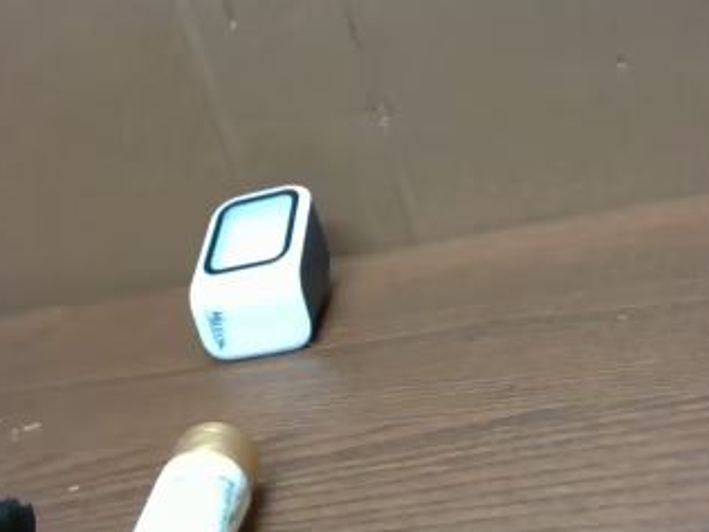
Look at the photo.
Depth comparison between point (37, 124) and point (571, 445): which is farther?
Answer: point (37, 124)
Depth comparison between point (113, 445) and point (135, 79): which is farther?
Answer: point (135, 79)
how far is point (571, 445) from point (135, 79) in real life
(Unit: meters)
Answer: 0.511
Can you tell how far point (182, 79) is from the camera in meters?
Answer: 0.664
